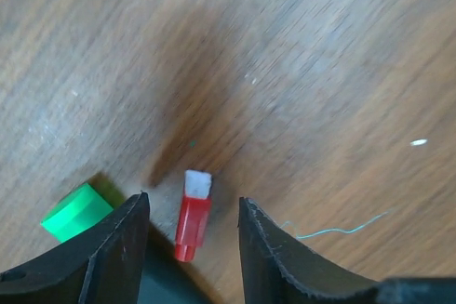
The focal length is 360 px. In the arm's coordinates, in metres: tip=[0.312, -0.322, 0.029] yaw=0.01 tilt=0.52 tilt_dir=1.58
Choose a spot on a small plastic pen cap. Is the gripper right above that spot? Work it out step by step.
Small plastic pen cap: at (194, 217)
Where the gripper would land: (193, 195)
Offset right in the image ≈ 0.001 m
Offset up in the image ≈ -0.009 m
Image right, in the arm's axes = (cos(yaw), sin(yaw)) = (cos(0.01), sin(0.01)) = (1.000, 0.010)
Image up, in the arm's axes = (-sin(yaw), cos(yaw)) = (-0.010, 1.000)
Move = offset right × image right + offset up × image up = 0.001 × (1.000, 0.010) + (-0.009) × (-0.010, 1.000) = (0.001, -0.009) m
Goal = tip + move = (0.312, -0.322) + (0.001, -0.009) = (0.313, -0.331) m
Distance to move = √(0.001² + (-0.009)²) = 0.009 m
Lined up (within 0.02 m)? 0.009 < 0.02, so yes
